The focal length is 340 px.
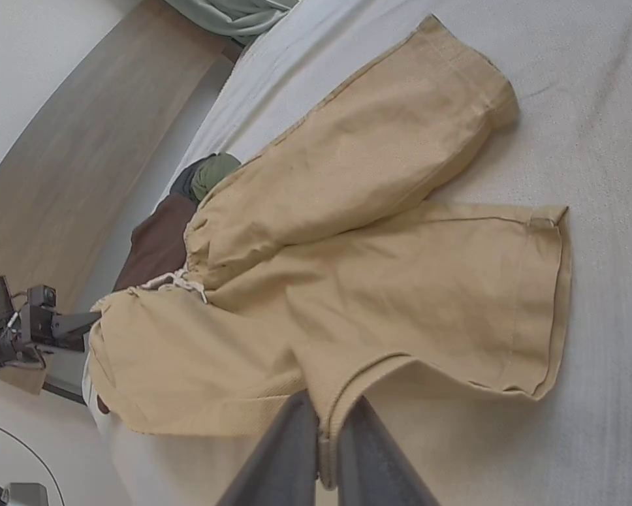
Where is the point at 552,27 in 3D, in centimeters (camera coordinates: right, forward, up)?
(19.4, 20.2, 17.9)

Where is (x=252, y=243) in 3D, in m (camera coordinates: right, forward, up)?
(-0.065, 0.346, 0.009)

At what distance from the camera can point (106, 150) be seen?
945 mm

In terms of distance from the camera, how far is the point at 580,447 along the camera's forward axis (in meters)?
0.113

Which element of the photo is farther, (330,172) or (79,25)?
(79,25)

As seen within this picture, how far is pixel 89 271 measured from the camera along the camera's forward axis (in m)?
0.884

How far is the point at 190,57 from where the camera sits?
1148 millimetres

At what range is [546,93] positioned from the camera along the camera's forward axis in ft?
0.624

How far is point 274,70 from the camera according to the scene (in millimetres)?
751

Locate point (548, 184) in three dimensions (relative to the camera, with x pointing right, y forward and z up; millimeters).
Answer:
(137, 171, 38)

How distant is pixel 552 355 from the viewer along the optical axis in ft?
0.457

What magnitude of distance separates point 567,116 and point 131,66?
1303mm

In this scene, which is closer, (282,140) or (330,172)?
(330,172)

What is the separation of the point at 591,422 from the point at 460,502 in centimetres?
7.3

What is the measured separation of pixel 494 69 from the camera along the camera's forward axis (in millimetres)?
218

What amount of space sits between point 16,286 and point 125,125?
0.605 meters

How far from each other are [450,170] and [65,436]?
1240 mm

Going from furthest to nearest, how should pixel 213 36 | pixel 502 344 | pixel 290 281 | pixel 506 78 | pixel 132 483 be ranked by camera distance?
pixel 213 36 → pixel 132 483 → pixel 290 281 → pixel 506 78 → pixel 502 344

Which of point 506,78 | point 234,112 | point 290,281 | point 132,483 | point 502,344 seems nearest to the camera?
point 502,344

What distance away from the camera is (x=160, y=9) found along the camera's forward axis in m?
1.075

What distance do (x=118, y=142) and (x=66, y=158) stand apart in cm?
17.6

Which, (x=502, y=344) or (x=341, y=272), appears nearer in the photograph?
(x=502, y=344)

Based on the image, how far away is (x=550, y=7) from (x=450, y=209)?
8.45 inches
